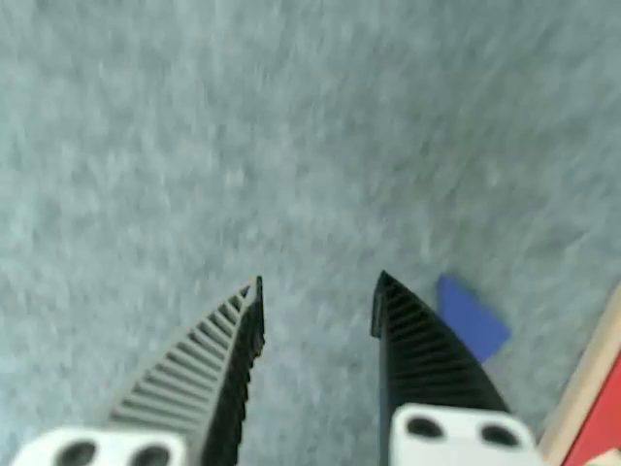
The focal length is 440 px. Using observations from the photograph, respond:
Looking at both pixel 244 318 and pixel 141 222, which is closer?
pixel 244 318

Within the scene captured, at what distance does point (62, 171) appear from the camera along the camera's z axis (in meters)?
0.190

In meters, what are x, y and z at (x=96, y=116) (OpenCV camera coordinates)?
(-0.090, -0.050, 0.187)

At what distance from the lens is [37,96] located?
183mm

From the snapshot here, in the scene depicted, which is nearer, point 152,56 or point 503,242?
point 152,56

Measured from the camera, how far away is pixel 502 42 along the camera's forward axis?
0.196m

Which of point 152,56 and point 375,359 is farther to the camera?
point 375,359

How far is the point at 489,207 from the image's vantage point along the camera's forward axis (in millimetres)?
210

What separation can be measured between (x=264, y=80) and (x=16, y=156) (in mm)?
110

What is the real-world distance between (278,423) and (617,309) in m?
0.183

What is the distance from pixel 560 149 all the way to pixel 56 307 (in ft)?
0.805

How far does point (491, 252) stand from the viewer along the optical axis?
0.215 metres

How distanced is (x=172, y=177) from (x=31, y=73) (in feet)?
0.228

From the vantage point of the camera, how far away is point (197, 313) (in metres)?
0.207

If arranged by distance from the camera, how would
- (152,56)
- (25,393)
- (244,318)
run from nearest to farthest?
(244,318) < (152,56) < (25,393)

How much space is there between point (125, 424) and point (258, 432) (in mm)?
163

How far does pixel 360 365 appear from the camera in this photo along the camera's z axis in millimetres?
221

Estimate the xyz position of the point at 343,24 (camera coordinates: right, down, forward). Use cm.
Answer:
(1.5, -8.9, 18.8)

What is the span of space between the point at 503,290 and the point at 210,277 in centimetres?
14.4

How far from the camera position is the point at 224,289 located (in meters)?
0.206

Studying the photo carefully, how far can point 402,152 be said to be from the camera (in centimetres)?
20.1

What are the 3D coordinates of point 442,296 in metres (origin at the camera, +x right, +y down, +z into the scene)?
(0.063, 0.030, 0.207)

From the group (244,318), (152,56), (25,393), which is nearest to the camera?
(244,318)
